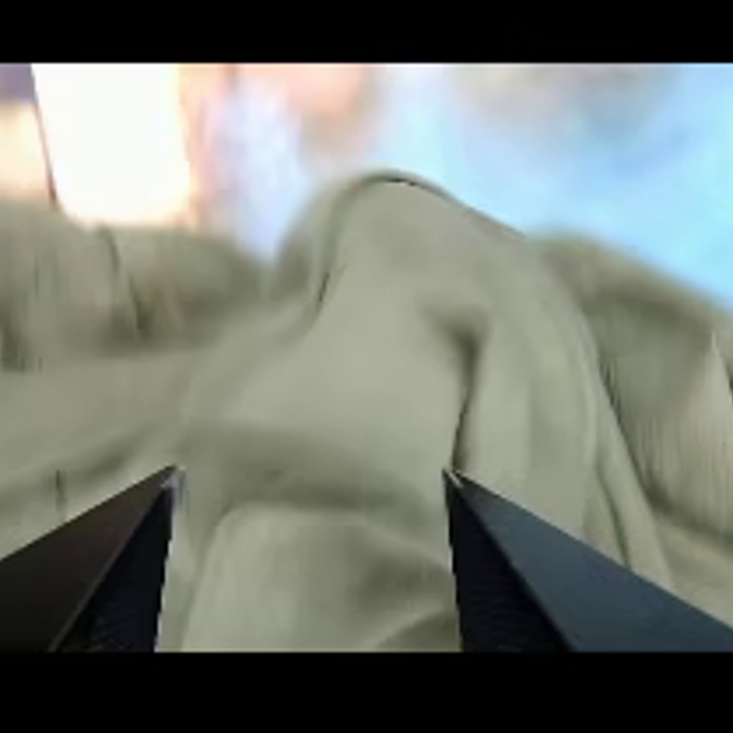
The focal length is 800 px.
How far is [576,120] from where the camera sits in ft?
0.971

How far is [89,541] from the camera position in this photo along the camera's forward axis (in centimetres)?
8.9

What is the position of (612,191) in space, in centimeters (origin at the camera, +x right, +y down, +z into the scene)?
(8.7, -6.2, 29.7)

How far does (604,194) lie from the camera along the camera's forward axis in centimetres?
29.8

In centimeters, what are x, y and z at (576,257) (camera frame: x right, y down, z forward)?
(7.7, -4.0, 30.3)

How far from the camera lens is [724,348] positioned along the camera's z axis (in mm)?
297

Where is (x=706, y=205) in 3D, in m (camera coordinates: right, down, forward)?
(0.116, -0.055, 0.289)

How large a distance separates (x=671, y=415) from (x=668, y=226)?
0.069m

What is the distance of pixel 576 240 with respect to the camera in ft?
0.984

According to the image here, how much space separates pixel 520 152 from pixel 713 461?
0.438 ft

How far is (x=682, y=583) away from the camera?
316 mm

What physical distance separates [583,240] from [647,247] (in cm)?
2.2

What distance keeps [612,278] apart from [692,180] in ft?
0.134

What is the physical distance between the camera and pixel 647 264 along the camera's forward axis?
29.8cm

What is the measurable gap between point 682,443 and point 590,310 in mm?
60

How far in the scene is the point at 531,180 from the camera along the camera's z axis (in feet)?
0.995

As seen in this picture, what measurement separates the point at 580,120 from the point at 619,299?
0.065 m

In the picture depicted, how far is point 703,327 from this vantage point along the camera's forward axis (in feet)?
0.975
